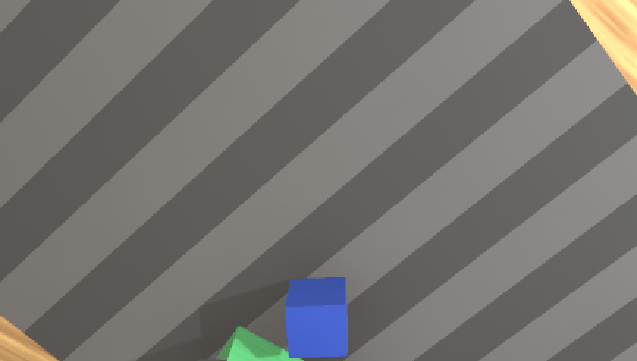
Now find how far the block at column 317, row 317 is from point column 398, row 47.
11.8 cm
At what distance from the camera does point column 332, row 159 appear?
26.6 cm
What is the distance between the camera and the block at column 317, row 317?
26.2 cm
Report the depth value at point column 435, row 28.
24.6 cm
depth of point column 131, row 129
26.7 cm
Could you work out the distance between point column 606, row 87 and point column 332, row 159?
12.1 cm
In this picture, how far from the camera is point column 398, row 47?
24.9 cm
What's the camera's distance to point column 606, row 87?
24.9 cm
